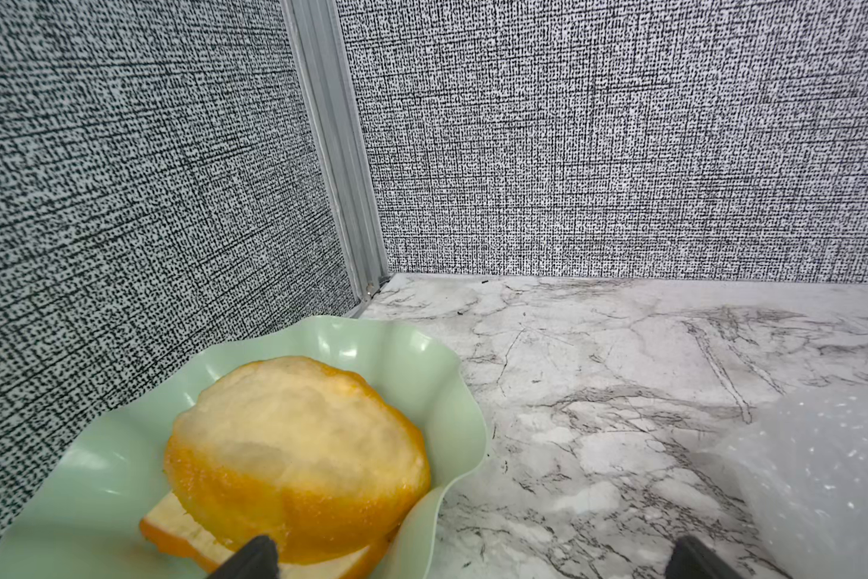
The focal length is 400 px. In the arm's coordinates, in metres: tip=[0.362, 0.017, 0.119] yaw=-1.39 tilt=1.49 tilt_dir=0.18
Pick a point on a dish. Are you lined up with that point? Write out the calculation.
Dish: pixel (67, 478)
Where the gripper would land, going straight down: below the picture
Gap right in the picture ≈ -0.210 m
Gap up in the picture ≈ 0.084 m
Picture right, in the arm's axes = (cos(yaw), sin(yaw)) = (cos(-1.39), sin(-1.39)) = (0.180, -0.984)
Picture up, in the arm's axes = (-sin(yaw), cos(yaw)) = (0.984, 0.180)
Move = gap right * picture right + gap up * picture up = -0.210 * (0.180, -0.984) + 0.084 * (0.984, 0.180) = (0.045, 0.222) m
Goal = tip + move = (0.362, 0.017) + (0.045, 0.222) = (0.407, 0.239) m
Length of the move = sqrt(0.045^2 + 0.222^2) = 0.227 m
Lined up (within 0.02 m)? 0.227 >= 0.02, so no
